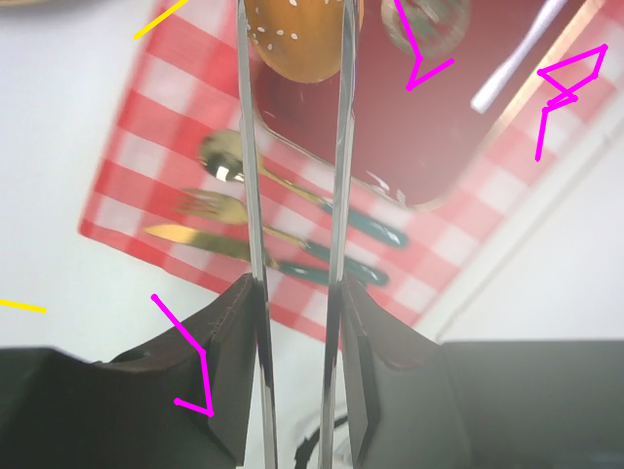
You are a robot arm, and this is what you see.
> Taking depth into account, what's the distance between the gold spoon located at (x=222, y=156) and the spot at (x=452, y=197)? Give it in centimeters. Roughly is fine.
18 cm
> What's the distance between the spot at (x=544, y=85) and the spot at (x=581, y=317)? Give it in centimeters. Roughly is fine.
23 cm
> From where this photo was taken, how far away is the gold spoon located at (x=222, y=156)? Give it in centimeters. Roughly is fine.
28 cm
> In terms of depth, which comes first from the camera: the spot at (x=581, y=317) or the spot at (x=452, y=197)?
The spot at (x=452, y=197)
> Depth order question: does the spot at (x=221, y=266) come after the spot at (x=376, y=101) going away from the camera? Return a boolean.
True
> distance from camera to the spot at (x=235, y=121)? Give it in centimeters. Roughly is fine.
28 cm
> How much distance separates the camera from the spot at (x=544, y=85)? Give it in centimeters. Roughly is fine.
27 cm
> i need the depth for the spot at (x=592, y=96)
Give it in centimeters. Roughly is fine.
27 cm
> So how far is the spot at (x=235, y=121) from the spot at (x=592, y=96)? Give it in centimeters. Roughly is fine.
26 cm
